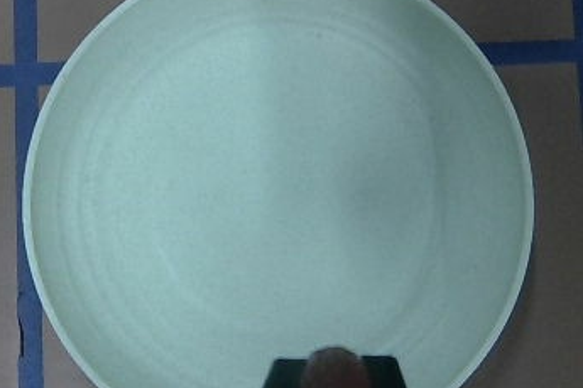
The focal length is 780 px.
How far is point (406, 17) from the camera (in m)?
0.318
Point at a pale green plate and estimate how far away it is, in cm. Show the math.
Location: (281, 169)
Endpoints: (24, 217), (528, 162)
Span in pixels = sqrt((528 - 24)^2 + (217 - 162)^2) = 507 px
True span ≈ 19.9 cm
Distance = focal length * true span / span in pixels = 780 * 19.9 / 507 = 30.6 cm
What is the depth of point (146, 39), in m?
0.324
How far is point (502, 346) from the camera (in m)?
0.326
